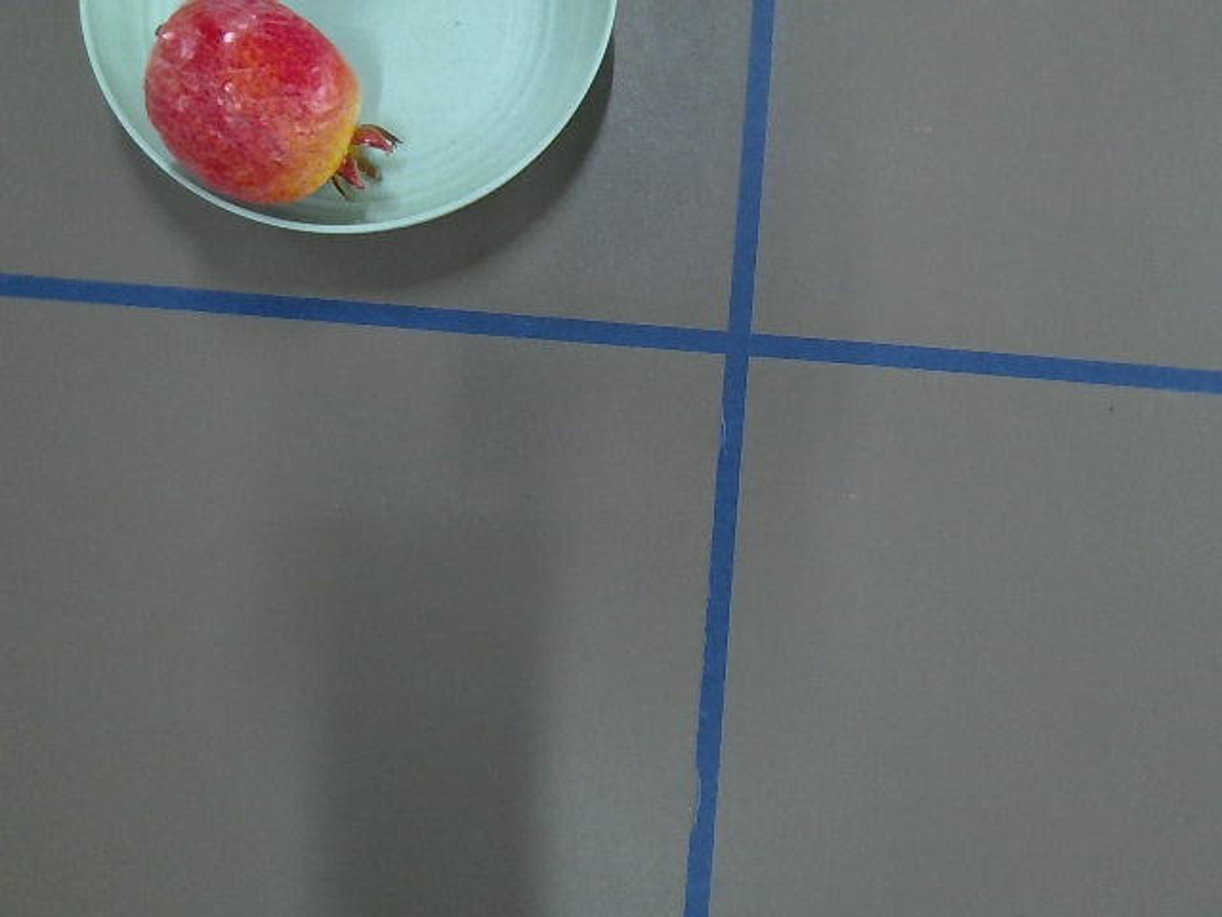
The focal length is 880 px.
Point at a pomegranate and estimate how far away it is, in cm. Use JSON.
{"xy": [254, 100], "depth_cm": 31.6}
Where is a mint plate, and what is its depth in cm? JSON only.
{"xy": [480, 98], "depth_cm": 38.9}
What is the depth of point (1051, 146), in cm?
39.6
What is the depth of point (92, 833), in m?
0.377
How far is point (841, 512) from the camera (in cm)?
38.6
